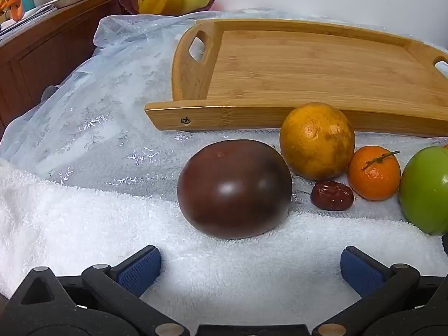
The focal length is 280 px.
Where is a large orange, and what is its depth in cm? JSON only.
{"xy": [316, 133], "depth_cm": 17.1}
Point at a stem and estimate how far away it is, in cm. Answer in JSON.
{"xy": [378, 159], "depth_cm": 17.3}
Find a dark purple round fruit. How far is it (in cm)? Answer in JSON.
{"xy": [234, 187], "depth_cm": 13.8}
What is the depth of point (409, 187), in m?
0.162
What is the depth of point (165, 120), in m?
0.210
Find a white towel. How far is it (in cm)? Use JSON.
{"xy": [17, 221], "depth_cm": 14.6}
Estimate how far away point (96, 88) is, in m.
0.295
